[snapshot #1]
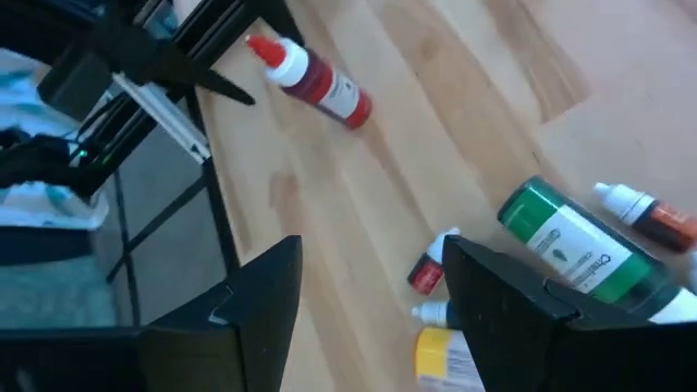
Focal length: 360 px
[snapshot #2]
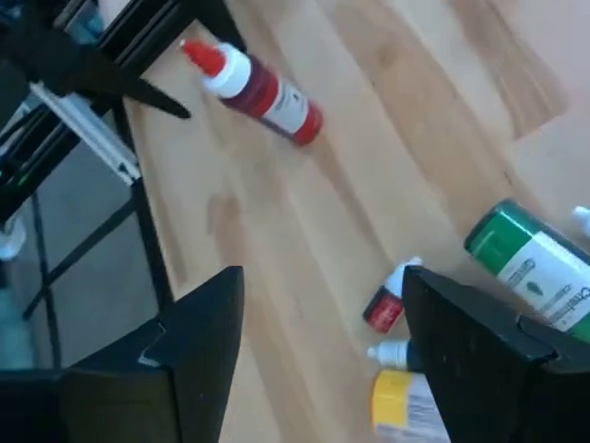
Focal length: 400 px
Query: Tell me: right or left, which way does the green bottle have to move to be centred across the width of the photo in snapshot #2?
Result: left
